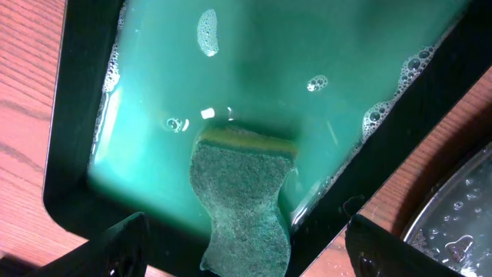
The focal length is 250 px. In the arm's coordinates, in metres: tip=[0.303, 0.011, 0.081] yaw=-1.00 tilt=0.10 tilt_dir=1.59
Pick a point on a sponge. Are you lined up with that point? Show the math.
Sponge: pixel (242, 193)
Going straight down, the gripper lands at: (255, 153)
Gap right in the picture ≈ -0.008 m
Gap up in the picture ≈ -0.028 m
Picture right, in the arm's axes = (cos(yaw), sin(yaw)) = (cos(-1.00), sin(-1.00)) = (0.540, -0.841)
Picture up, in the arm's axes = (-sin(yaw), cos(yaw)) = (0.841, 0.540)
Move = gap right × picture right + gap up × picture up = -0.008 × (0.540, -0.841) + (-0.028) × (0.841, 0.540) = (-0.028, -0.008) m
Target = tip + move = (0.303, 0.011) + (-0.028, -0.008) = (0.275, 0.003) m
Distance to move = √((-0.028)² + (-0.008)²) = 0.029 m
Lined up (within 0.02 m)? 0.029 ≥ 0.02, so no
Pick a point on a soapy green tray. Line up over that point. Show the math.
Soapy green tray: pixel (78, 115)
Going straight down, the gripper lands at: (255, 153)
Gap right in the picture ≈ -0.121 m
Gap up in the picture ≈ 0.016 m
Picture right, in the arm's axes = (cos(yaw), sin(yaw)) = (cos(-1.00), sin(-1.00)) = (0.540, -0.841)
Picture up, in the arm's axes = (-sin(yaw), cos(yaw)) = (0.841, 0.540)
Move = gap right × picture right + gap up × picture up = -0.121 × (0.540, -0.841) + 0.016 × (0.841, 0.540) = (-0.052, 0.110) m
Target = tip + move = (0.303, 0.011) + (-0.052, 0.110) = (0.251, 0.121) m
Distance to move = √((-0.052)² + 0.110²) = 0.122 m
Lined up before moving (within 0.02 m)? 0.122 ≥ 0.02, so no
